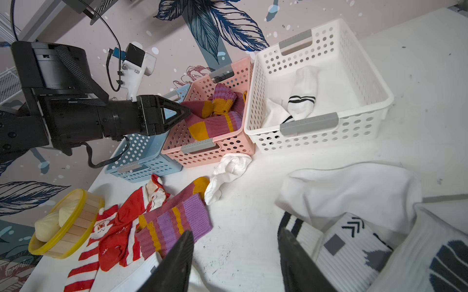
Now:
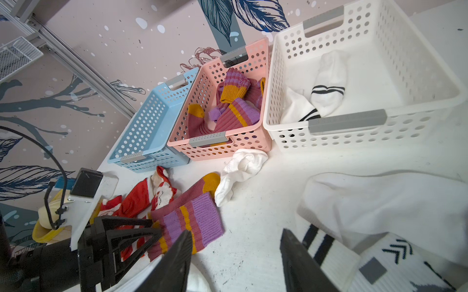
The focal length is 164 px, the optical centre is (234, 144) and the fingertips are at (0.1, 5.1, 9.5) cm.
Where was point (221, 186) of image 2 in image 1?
[210, 186]
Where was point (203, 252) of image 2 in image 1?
[195, 247]
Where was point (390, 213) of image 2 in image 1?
[349, 198]
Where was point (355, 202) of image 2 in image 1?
[321, 191]
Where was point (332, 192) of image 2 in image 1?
[303, 184]
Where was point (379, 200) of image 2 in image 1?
[340, 187]
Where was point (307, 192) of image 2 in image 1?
[284, 187]
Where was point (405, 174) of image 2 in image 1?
[360, 165]
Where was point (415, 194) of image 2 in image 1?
[367, 180]
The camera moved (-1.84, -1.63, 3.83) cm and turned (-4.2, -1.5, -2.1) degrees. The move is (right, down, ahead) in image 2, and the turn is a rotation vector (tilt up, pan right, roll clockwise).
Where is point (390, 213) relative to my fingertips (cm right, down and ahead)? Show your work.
In image 1: (349, 198)
Lens distortion: small
With the camera's turn undone = (349, 198) rotated by (4.2, 1.5, 2.1) degrees = (351, 190)
Parallax in x = 351 − 390 = -39 px
Pixels from centre = 351 − 234 = 117 px
Depth = (focal length × move right − pixels from centre × move ahead) / parallax = (164 × (-1.84) − 117 × 3.83) / (-39) = (-301.76 − 448.11) / (-39) = -749.87 / (-39) = 19.2 cm
Right of the camera ≈ 18.3 cm
Down from the camera ≈ 7.6 cm
Offset = (right, down, depth) − fingertips = (18.3, 7.6, 19.2) − (0.1, 5.1, 9.5) = (18.2, 2.5, 9.7) cm
Between the fingers? no
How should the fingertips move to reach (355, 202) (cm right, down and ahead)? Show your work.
In image 1: (321, 191)
Lens distortion: small
With the camera's turn undone = (321, 191) rotated by (4.2, 1.5, 2.1) degrees = (323, 182)
Parallax in x = 323 − 355 = -32 px
Pixels from centre = 323 − 234 = 89 px
Depth = (focal length × move right − pixels from centre × move ahead) / parallax = (164 × (-1.84) − 89 × 3.83) / (-32) = (-301.76 − 340.87) / (-32) = -642.63 / (-32) = 20.1 cm
Right of the camera ≈ 14.8 cm
Down from the camera ≈ 6.6 cm
Offset = (right, down, depth) − fingertips = (14.8, 6.6, 20.1) − (0.1, 5.1, 9.5) = (14.7, 1.5, 10.6) cm
Between the fingers? no
